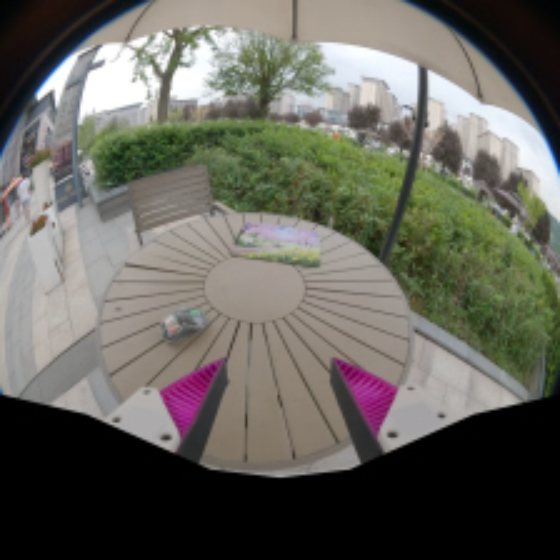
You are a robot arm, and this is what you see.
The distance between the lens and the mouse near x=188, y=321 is 0.402 meters.
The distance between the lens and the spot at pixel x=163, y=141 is 2.634 meters.
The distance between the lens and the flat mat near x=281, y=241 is 0.702 meters.
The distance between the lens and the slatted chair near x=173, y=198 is 1.078 meters.
